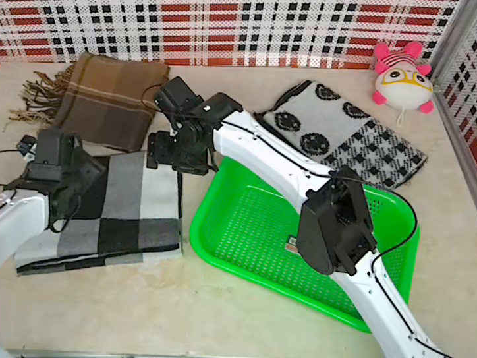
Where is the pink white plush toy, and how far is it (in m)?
(404, 82), 1.109 m
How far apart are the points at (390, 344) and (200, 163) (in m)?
0.417
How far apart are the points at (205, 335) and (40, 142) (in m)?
0.435
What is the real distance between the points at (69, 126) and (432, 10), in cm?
89.2
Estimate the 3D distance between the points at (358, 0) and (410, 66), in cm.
20.2
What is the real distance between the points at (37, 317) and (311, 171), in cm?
56.1
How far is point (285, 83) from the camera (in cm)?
122.5
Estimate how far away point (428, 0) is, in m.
1.125
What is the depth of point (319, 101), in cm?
111.5
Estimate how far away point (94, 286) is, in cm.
89.1
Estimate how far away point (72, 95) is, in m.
1.148
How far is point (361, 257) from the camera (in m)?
0.647
